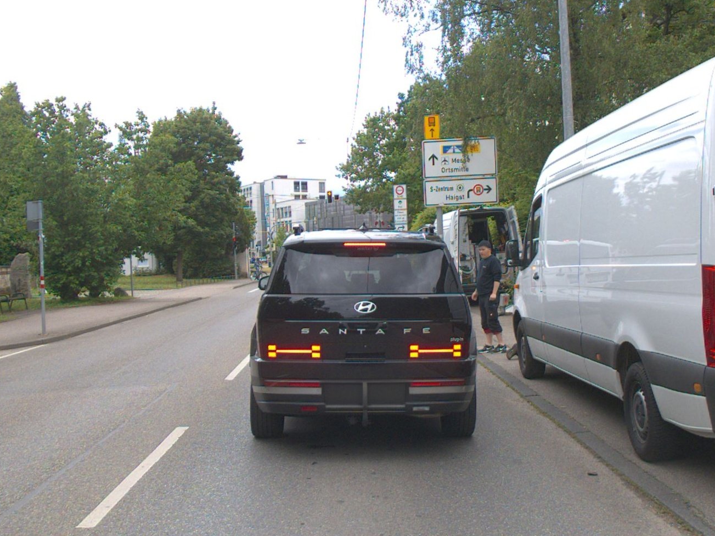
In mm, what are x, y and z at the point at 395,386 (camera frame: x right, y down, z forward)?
(292, 857, 6724)

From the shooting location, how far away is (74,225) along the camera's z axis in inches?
1318

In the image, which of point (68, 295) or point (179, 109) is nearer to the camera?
point (68, 295)

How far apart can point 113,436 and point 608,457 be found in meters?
4.06

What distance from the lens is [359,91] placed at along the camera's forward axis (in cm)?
2640

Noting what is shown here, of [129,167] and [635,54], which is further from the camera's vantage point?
[129,167]

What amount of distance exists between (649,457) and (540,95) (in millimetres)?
14957

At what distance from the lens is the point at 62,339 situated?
20301mm

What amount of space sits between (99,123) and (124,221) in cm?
371

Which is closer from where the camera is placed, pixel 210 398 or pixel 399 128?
pixel 210 398

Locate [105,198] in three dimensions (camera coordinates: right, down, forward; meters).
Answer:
(-9.68, -2.52, 34.08)

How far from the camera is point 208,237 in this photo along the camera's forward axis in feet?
198

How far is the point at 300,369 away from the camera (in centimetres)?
677

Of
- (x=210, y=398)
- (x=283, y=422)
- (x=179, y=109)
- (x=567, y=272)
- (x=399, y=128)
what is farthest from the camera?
(x=399, y=128)

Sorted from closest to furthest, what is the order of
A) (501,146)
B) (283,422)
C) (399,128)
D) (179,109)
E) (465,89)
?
(283,422), (465,89), (501,146), (179,109), (399,128)

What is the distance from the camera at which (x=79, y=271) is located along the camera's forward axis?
34.1m

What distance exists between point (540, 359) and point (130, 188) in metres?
26.2

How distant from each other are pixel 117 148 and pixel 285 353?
30987mm

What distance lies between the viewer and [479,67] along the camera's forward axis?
26336 mm

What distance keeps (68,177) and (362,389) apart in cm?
2867

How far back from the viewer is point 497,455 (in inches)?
272

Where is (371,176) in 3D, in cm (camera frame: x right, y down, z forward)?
(104, -629, 6381)

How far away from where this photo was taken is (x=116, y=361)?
46.2ft
